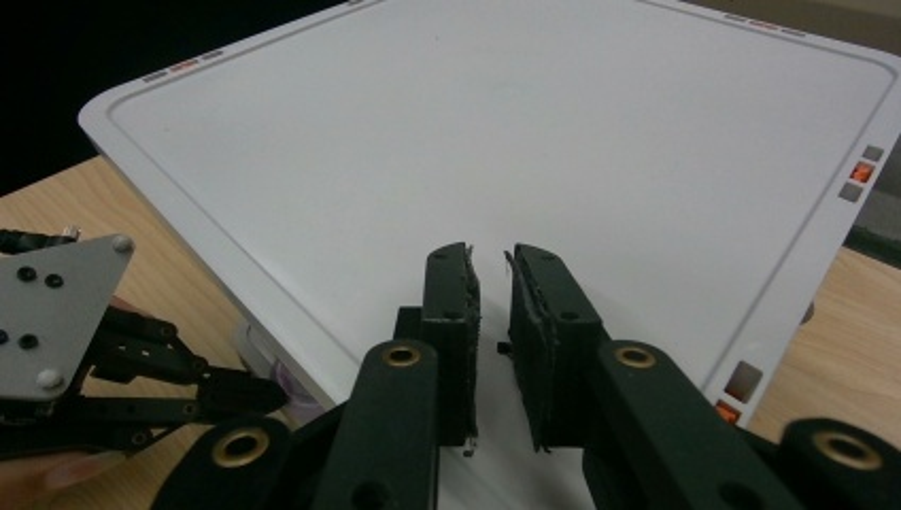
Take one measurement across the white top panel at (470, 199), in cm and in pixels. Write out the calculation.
Physical size ≈ 21.8 cm
Edge pixels: (131, 181), (850, 221)
Size in pixels = √((850 − 131)² + (221 − 181)²) = 720 px
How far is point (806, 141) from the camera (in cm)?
15.7
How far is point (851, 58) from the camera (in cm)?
19.9
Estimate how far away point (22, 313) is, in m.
0.139
